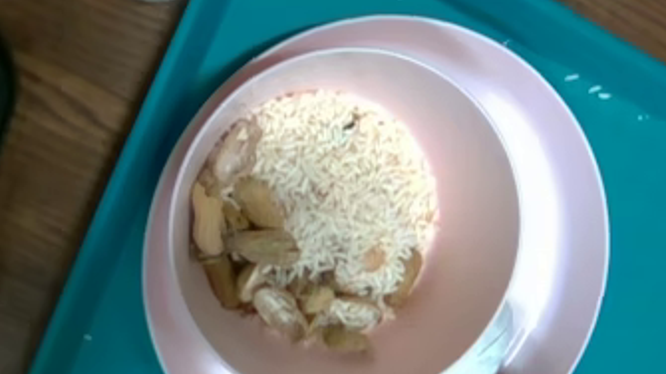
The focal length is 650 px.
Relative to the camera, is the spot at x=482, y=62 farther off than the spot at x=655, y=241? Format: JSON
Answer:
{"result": false}
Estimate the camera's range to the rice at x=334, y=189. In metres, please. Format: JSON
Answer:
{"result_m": 0.241}
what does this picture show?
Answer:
it shows a pale pink bowl of rice and some brownish pieces of food, on a matching plate on a teal tray.
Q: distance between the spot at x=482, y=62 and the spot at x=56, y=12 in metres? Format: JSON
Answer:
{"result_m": 0.162}
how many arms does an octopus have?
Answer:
eight arms
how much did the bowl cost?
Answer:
can't tell from a photo
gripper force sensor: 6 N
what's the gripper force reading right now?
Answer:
the gripper force sensor reads 6 N.
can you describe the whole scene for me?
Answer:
a light pink bowl sits on a plate of the same colour, with white rice and tan, brownish chunks gathered on one side of it. the plate is on a teal tray with a few stray grains on it, and the tray rests on a brown wooden surface. something shiny pokes in at the bottom edge.
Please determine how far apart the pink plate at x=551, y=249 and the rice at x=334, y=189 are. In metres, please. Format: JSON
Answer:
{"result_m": 0.104}
